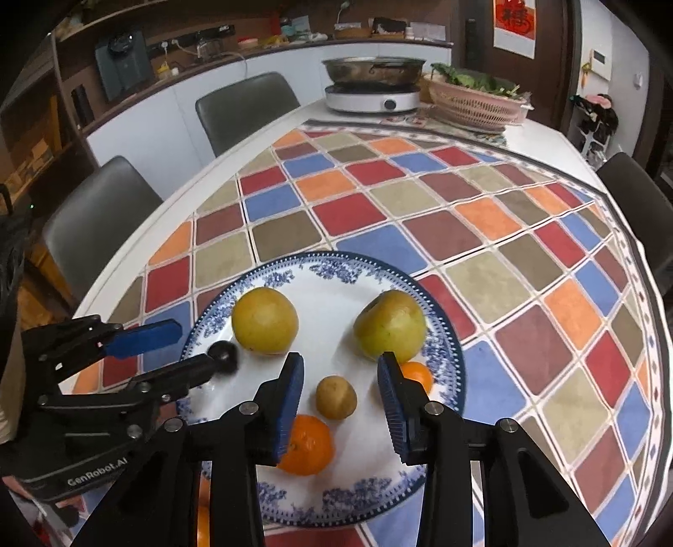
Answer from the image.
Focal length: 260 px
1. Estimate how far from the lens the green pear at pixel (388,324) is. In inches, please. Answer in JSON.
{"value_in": 5.9}
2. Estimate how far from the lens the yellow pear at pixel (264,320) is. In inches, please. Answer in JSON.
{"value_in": 6.4}
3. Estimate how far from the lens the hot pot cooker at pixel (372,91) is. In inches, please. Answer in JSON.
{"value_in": 18.2}
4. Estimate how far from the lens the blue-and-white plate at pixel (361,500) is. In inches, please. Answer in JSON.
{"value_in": 4.6}
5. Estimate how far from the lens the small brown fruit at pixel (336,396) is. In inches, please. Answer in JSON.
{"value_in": 5.6}
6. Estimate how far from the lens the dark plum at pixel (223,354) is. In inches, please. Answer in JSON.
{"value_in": 6.6}
